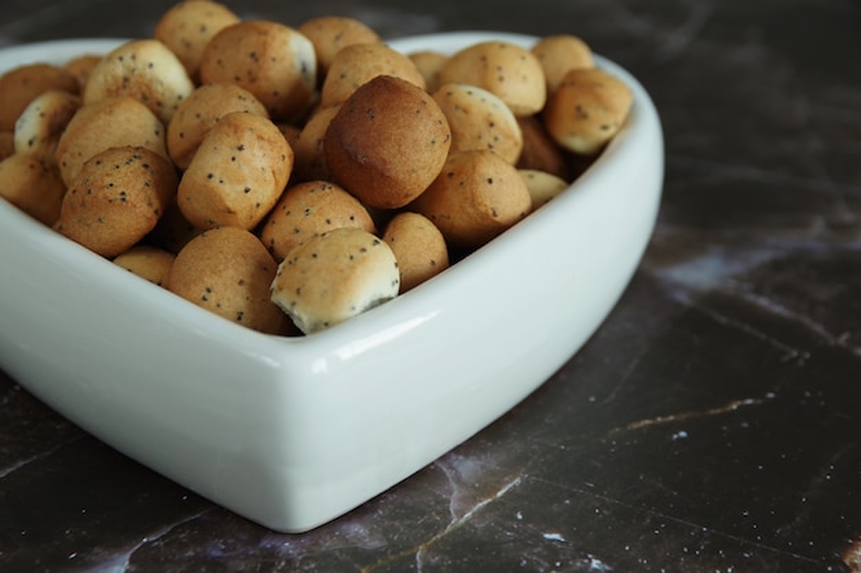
1. i need the depth for the spot at pixel (363, 375)
Reply in plain English.
The camera is 0.257 meters from the spot at pixel (363, 375).
2. Under 0.18 meters from the camera, the pale cookie @ (334, 278)? Yes or no?
no
3. Not the pixel distance, the real one: how far is the pale cookie @ (334, 278) from the small round cookie @ (387, 142)? Reply in plain English.
About 0.032 meters, straight-line.
4. Tell me the distance from the camera to the small round cookie @ (387, 142). Reply in plain English.
The small round cookie @ (387, 142) sits about 0.283 meters away.
5. distance the spot at pixel (33, 150) and the spot at pixel (363, 375)
Reply in plain English.
Close to 0.095 meters.
6. how far apart the spot at pixel (425, 450) and the spot at pixel (406, 434)
Reply in plain English.
~0.010 meters
7. how far away is the spot at pixel (33, 150) from the camera in this shot
Reply in plain English.
It's about 0.314 meters away.
